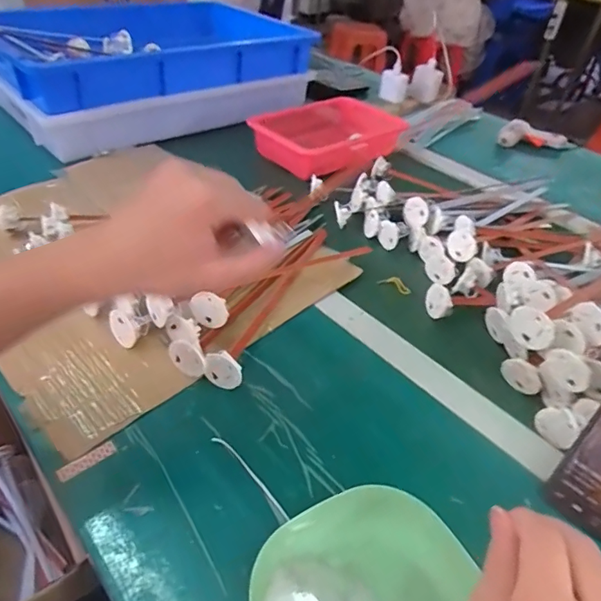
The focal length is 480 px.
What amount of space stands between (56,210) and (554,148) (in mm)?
900

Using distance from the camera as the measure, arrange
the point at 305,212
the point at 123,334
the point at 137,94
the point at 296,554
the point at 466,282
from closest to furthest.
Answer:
the point at 296,554 → the point at 123,334 → the point at 466,282 → the point at 305,212 → the point at 137,94

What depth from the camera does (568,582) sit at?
220mm

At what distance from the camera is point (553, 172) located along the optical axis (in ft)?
2.96

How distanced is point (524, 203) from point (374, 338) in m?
0.38

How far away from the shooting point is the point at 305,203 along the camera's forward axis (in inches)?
27.69

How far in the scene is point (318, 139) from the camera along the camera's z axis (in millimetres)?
891

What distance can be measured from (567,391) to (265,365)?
274 mm

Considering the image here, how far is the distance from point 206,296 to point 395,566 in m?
0.27

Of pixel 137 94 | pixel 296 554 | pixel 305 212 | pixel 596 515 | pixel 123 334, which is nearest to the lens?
pixel 296 554

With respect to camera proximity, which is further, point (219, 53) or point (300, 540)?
point (219, 53)

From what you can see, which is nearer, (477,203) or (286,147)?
(477,203)

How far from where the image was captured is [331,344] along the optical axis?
0.49 m

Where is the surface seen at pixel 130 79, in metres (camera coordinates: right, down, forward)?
(-0.256, -0.333, 0.711)

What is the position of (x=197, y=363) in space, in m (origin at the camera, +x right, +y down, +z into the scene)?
(-0.092, 0.057, 0.431)

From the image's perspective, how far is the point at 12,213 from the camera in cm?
54.8

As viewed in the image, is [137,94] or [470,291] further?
[137,94]

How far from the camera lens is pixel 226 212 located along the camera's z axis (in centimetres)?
31.5

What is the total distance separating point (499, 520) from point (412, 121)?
2.710 feet

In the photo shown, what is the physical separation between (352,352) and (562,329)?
188 mm

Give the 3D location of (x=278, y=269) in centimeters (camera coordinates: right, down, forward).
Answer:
(-2.5, -3.6, 54.7)

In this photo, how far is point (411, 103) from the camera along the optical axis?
99.0cm

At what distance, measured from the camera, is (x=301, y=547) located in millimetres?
331
